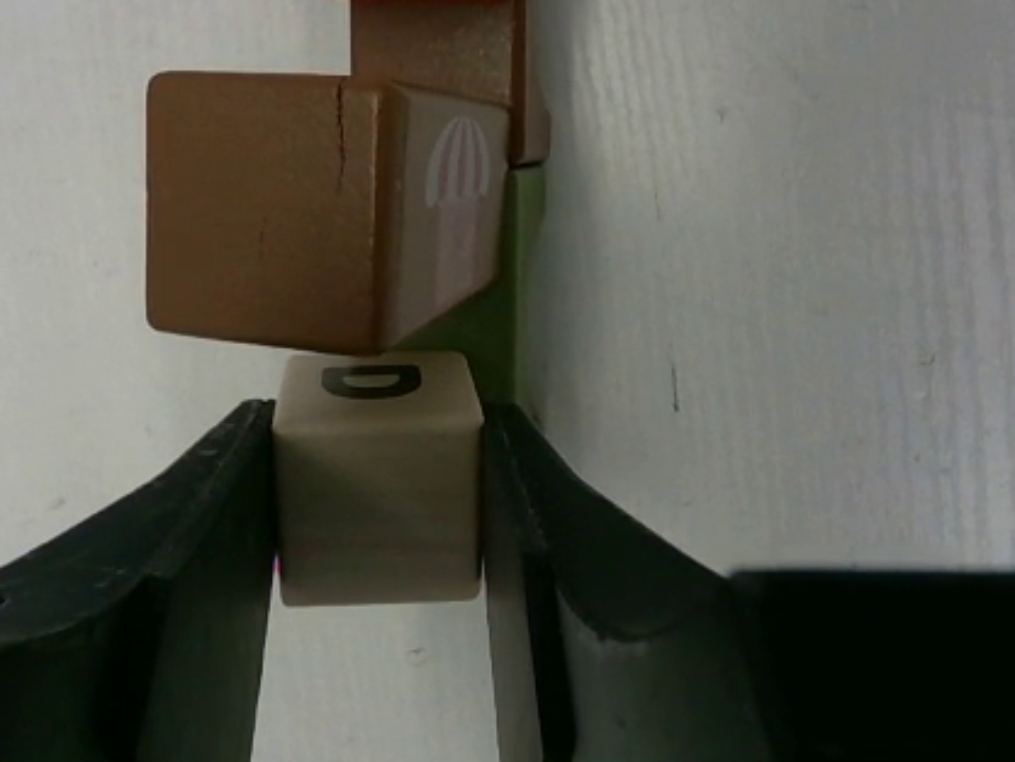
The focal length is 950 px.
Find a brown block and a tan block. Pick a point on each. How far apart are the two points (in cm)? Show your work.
Brown block: pixel (324, 210), depth ≈ 10.4 cm
Tan block: pixel (373, 449), depth ≈ 12.8 cm
Gap across the image ≈ 3.0 cm
Depth gap = 12.8 - 10.4 = 2.4 cm
Distance = √(gap across the image² + depth gap²) = √(3.0² + 2.4²) = 3.8 cm
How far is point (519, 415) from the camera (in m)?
0.134
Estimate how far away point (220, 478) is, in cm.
10.7
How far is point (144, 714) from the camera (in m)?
0.071
